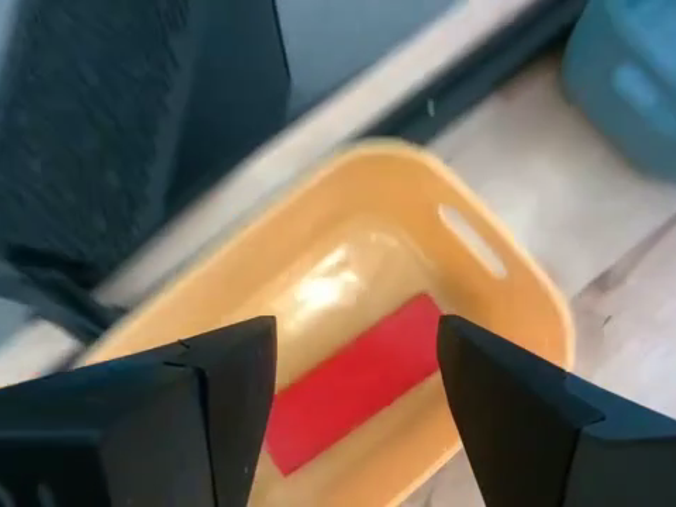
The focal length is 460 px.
Question: What's the planar correction from the current tool axis to the red block at pixel (385, 364)? Answer in mm.
Answer: 18 mm to the right and 48 mm down

Question: Determine how far the end effector tips are from the teal bin at pixel (664, 55). Answer in mm.
Answer: about 149 mm

Question: Side of the orange bin at pixel (382, 233) with respect to the end effector: left or right?
Answer: right

